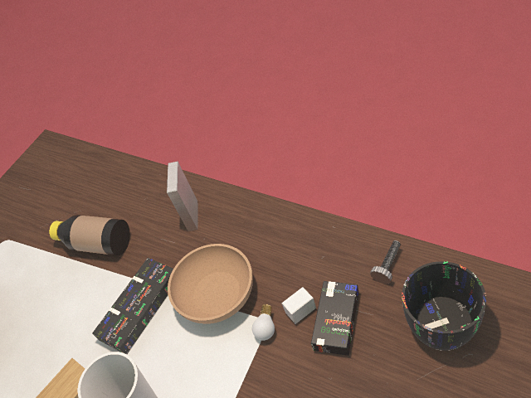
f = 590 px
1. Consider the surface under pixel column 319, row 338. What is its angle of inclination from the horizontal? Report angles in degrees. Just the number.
0
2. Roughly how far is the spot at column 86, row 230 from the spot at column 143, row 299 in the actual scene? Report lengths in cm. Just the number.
15.0
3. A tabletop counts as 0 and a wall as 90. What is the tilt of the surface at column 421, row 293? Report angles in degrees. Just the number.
77
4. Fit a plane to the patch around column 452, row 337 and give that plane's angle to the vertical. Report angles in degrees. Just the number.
1
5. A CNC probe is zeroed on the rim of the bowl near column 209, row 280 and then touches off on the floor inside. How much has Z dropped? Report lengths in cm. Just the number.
3.4
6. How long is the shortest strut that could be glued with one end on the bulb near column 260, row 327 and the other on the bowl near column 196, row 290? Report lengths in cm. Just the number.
2.2
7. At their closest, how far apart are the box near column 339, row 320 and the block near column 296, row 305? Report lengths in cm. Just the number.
0.7
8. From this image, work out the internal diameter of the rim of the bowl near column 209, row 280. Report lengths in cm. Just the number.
11.2
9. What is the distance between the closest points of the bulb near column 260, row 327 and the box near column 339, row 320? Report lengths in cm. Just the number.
5.3
